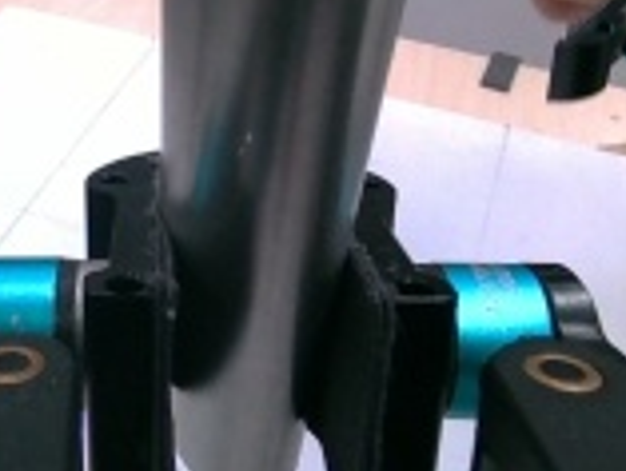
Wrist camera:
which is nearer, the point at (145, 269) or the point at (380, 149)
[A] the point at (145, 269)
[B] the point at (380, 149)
[A]
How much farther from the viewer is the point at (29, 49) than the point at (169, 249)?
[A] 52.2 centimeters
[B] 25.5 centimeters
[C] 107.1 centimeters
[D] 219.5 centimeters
[A]
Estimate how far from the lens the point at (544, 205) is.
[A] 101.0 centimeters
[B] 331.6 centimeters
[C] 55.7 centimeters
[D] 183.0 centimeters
[C]
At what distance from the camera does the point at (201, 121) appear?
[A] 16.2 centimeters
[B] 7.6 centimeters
[B]
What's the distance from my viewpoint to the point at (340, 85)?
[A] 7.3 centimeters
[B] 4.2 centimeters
[A]
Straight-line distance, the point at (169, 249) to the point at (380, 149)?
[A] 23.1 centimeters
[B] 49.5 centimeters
[B]
